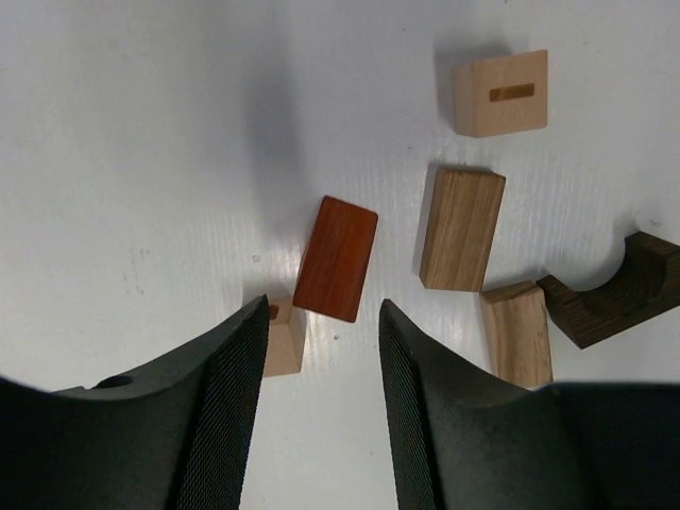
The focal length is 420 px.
1. If a cursor moved straight across the picture from right to left, would it pass the small tan block seen at (283, 335) before the tan cuboid seen at (461, 228)?
no
2. If the image were mistakenly rotated a full 360 degrees, which side of centre would the tan cuboid seen at (461, 228) land on, left or right?
right
